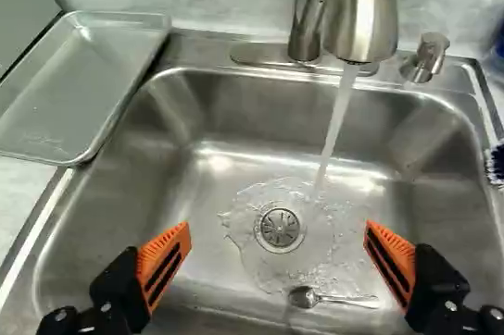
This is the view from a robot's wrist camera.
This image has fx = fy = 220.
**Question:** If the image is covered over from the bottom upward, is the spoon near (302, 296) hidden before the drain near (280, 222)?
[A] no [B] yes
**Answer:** [B] yes

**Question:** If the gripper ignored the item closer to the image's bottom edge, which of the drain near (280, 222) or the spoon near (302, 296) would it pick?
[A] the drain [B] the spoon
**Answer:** [A] the drain

